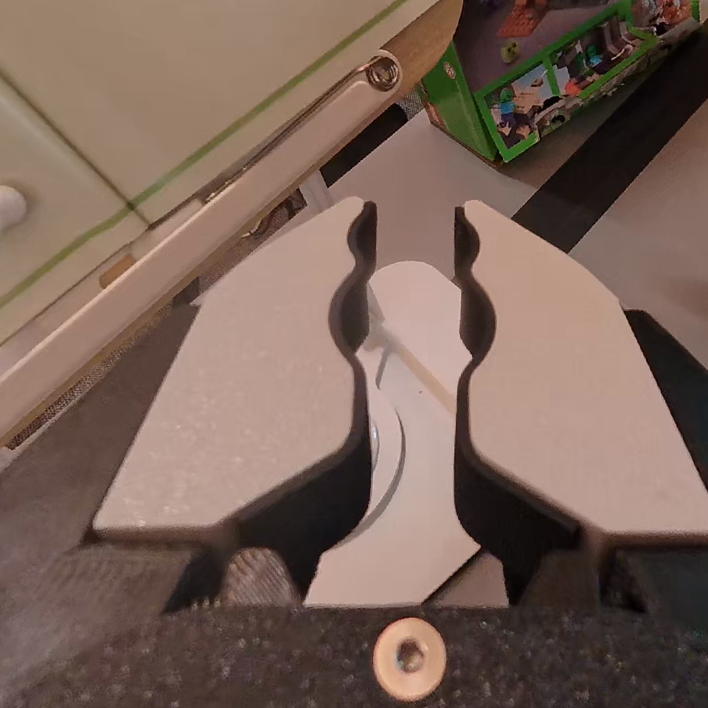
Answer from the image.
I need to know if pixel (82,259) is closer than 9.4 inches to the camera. Yes
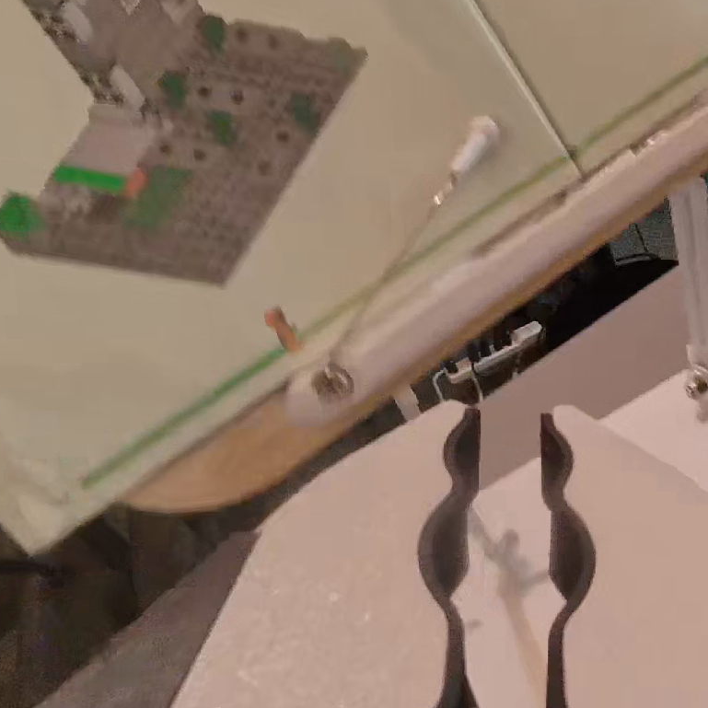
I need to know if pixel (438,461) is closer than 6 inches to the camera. Yes
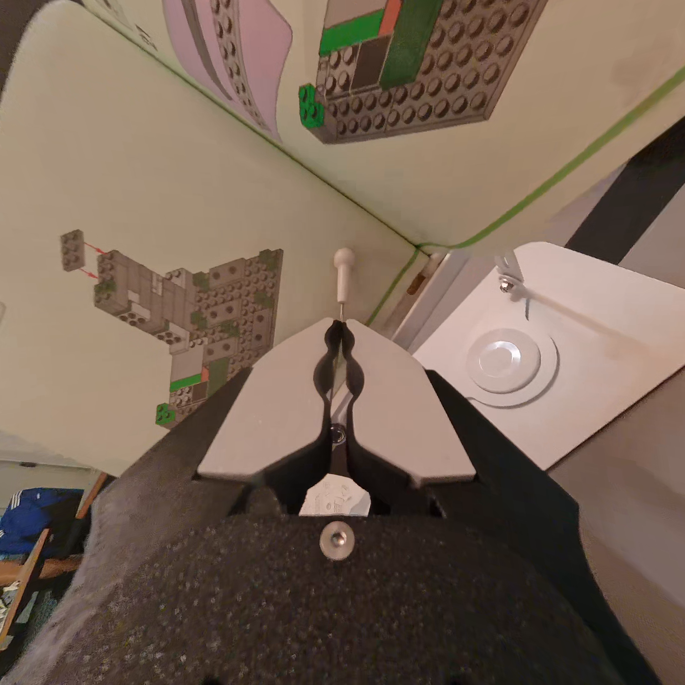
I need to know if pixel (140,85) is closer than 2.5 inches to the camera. No
